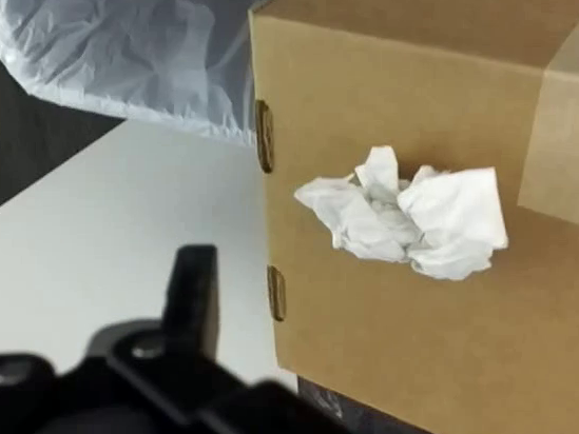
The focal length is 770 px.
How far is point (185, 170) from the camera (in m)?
1.081
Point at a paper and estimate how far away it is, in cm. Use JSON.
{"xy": [422, 221], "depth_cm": 28.3}
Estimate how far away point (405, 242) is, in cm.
29.6
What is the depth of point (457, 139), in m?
0.292
